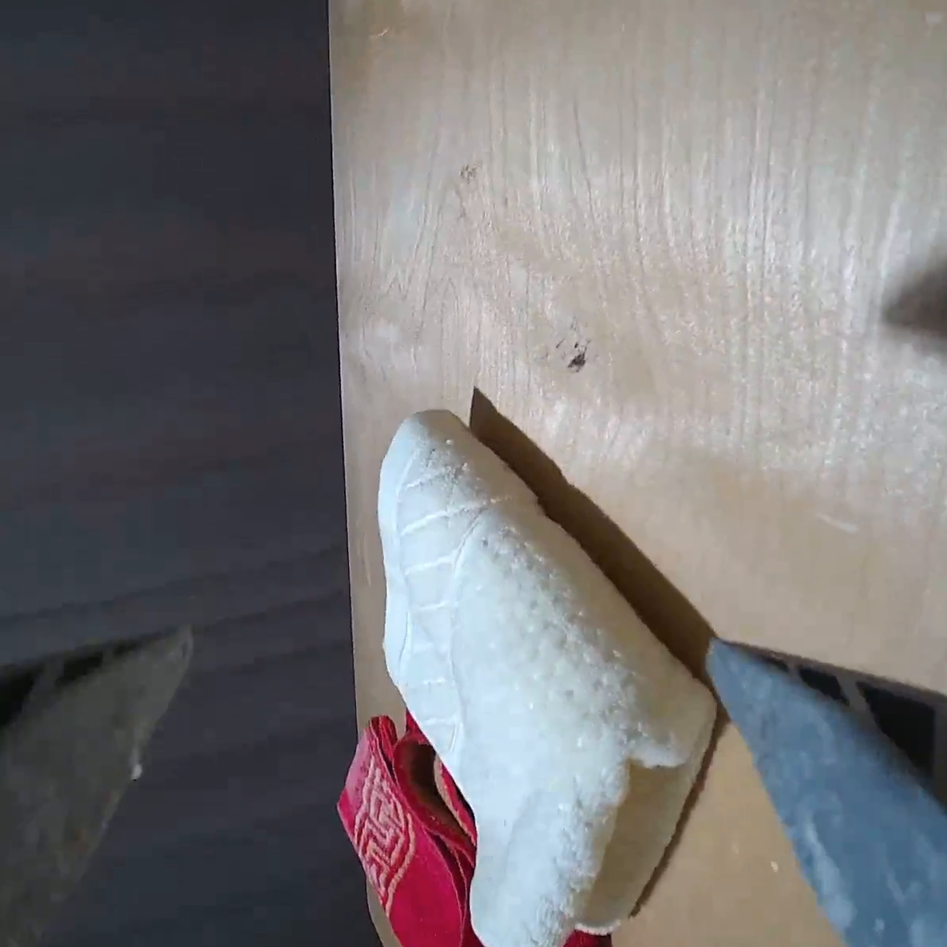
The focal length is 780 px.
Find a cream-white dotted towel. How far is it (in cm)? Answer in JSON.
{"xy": [560, 715], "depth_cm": 23.6}
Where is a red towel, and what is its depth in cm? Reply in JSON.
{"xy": [405, 814], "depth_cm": 40.7}
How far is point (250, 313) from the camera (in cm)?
105.8
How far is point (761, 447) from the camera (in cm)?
21.2
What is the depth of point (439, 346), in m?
0.394
